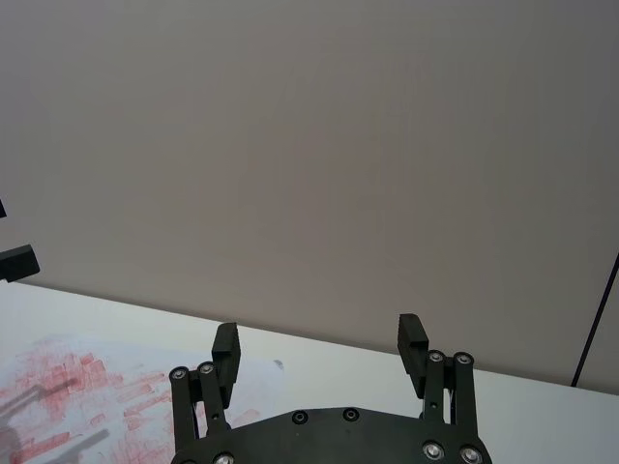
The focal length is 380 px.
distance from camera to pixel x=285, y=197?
38.6 cm
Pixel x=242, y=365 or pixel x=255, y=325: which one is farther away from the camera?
pixel x=255, y=325
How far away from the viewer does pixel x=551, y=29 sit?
27.2 cm
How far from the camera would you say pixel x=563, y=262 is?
33.5 cm
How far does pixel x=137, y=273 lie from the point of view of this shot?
48.4 cm
